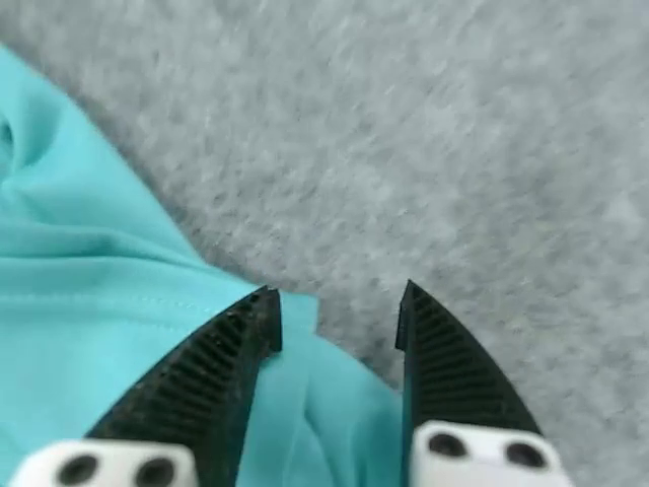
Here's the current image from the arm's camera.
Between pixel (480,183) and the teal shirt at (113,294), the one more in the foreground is the teal shirt at (113,294).
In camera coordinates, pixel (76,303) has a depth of 0.126 m.
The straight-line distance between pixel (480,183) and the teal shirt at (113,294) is 0.123 m.
